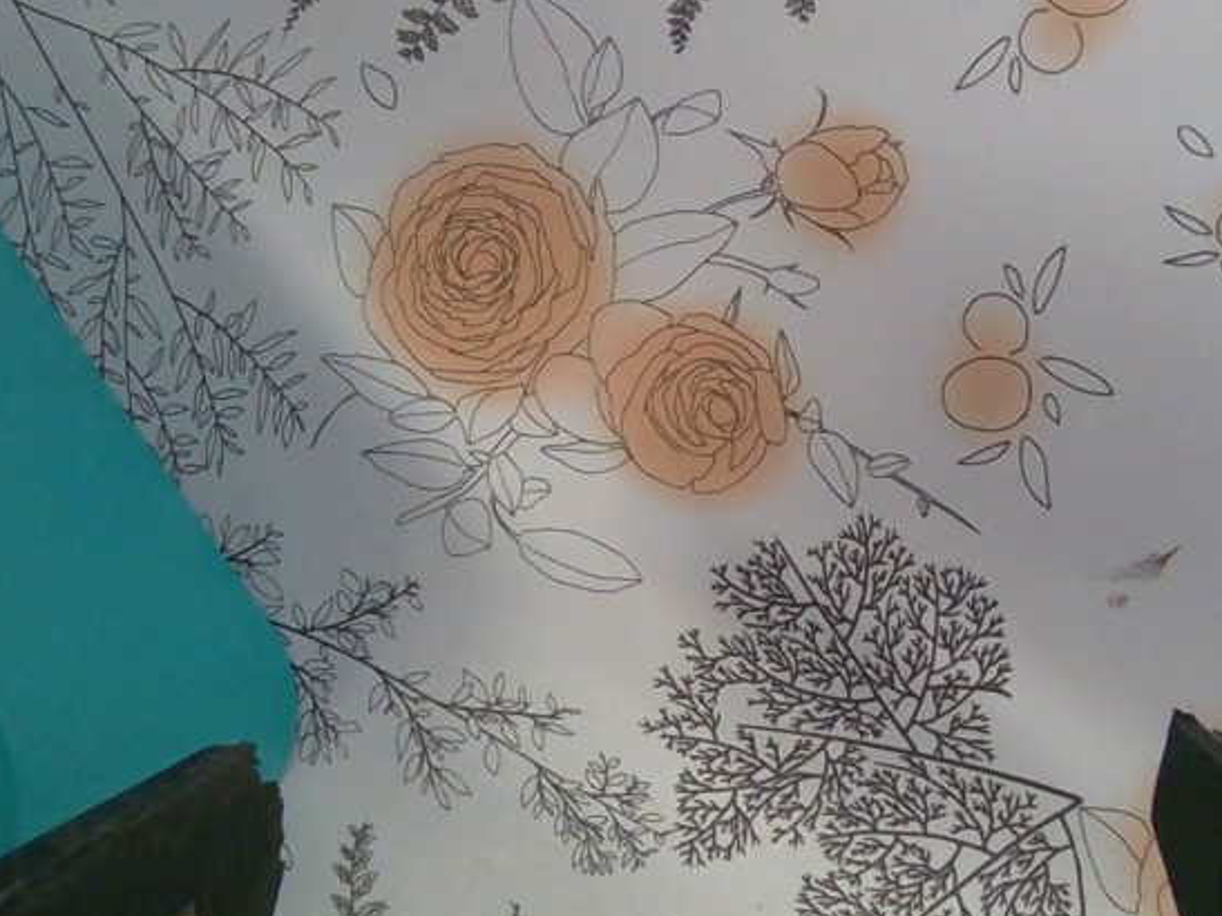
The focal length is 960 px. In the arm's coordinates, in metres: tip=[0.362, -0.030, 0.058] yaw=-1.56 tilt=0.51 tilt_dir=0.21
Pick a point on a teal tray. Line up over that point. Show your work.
Teal tray: at (25, 646)
Spot straight below the gripper: (778, 700)
Offset right in the image ≈ -0.089 m
Offset up in the image ≈ 0.013 m
Image right, in the arm's axes = (cos(yaw), sin(yaw)) = (cos(-1.56), sin(-1.56)) = (0.011, -1.000)
Image up, in the arm's axes = (-sin(yaw), cos(yaw)) = (1.000, 0.011)
Move = offset right × image right + offset up × image up = -0.089 × (0.011, -1.000) + 0.013 × (1.000, 0.011) = (0.012, 0.089) m
Goal = tip + move = (0.362, -0.030) + (0.012, 0.089) = (0.374, 0.059) m
Distance to move = √(0.012² + 0.089²) = 0.090 m
Lined up to begin with (within 0.02 m)? 0.090 ≥ 0.02, so no
